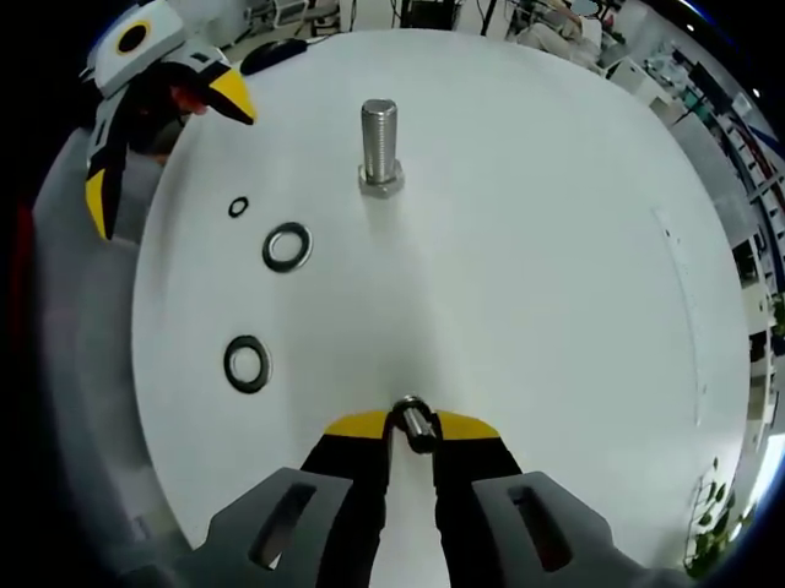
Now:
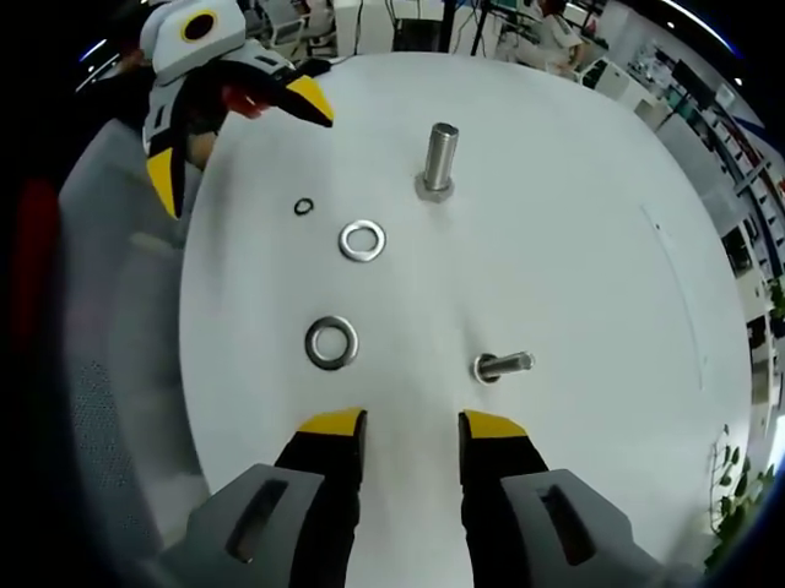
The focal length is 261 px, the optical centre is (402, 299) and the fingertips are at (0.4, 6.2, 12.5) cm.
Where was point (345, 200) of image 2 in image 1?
[278, 197]
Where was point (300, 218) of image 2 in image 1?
[233, 220]
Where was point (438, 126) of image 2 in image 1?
[368, 104]
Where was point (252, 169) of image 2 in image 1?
[201, 166]
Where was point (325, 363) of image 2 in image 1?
[242, 385]
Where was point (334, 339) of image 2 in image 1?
[249, 360]
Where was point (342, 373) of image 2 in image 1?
[258, 395]
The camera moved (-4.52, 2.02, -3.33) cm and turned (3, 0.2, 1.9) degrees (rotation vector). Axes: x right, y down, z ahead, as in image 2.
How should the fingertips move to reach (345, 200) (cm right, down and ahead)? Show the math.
Match in image 1: (278, 197)
Lens distortion: too large to triangulate
Estimated depth ≈ 20.1 cm
Right of the camera ≈ -4.7 cm
Down from the camera ≈ -8.2 cm
From the fingertips = (right, down, depth) - fingertips = (-4.7, -8.2, 20.1) - (0.4, 6.2, 12.5) = (-5.1, -14.4, 7.6) cm
Would closing now pinch that exact spot? no
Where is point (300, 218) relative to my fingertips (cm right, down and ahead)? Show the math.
Match in image 1: (233, 220)
Lens distortion: too large to triangulate
Estimated depth ≈ 19.4 cm
Right of the camera ≈ -8.3 cm
Down from the camera ≈ -6.7 cm
From the fingertips = (right, down, depth) - fingertips = (-8.3, -6.7, 19.4) - (0.4, 6.2, 12.5) = (-8.7, -12.9, 6.9) cm
Would closing now pinch that exact spot? no
